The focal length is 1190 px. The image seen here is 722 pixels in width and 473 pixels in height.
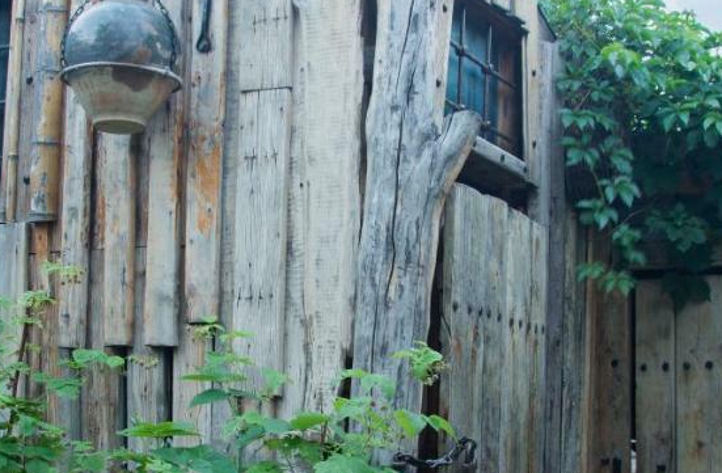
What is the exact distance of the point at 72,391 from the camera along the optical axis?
3.47 metres

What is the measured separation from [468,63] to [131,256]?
156 centimetres

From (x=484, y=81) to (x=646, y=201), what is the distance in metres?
1.00

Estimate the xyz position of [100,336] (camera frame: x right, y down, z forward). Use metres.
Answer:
(-0.90, 0.34, 4.09)

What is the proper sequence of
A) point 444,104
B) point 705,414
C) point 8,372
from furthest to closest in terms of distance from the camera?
1. point 705,414
2. point 444,104
3. point 8,372

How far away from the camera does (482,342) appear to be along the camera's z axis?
4.22m

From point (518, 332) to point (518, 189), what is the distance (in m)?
0.73

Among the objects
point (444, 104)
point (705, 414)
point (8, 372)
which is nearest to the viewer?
point (8, 372)

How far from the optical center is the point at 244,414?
10.9ft

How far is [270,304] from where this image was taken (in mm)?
3724

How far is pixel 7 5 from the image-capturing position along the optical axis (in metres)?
4.70

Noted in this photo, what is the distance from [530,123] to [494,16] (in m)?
0.47

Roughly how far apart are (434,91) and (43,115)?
144 cm

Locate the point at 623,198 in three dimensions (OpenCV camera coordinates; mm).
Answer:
(1091, -157, 4940)

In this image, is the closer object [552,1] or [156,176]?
[156,176]

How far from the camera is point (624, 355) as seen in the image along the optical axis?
17.6ft

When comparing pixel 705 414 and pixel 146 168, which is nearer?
pixel 146 168

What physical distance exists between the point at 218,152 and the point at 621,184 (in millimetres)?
1896

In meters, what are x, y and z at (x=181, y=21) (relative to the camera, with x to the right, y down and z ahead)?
(-0.61, -0.73, 4.10)

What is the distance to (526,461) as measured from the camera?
4.53m

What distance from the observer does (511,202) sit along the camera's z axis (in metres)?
5.08

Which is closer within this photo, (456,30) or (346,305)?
(346,305)

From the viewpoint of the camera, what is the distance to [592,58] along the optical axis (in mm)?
5096
